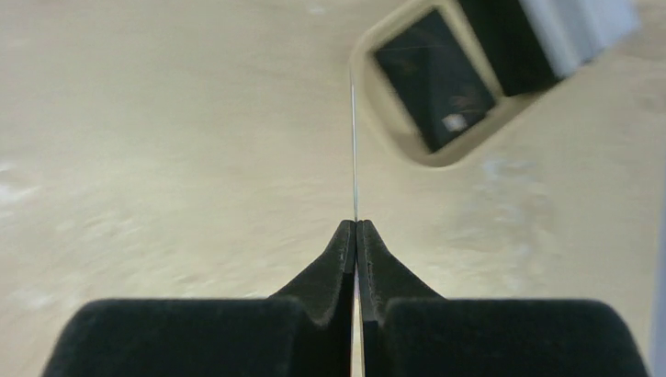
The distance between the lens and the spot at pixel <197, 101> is 11 in.
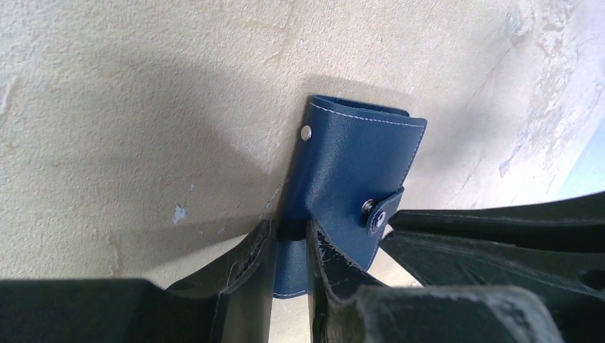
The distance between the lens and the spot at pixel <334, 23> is 5 in.
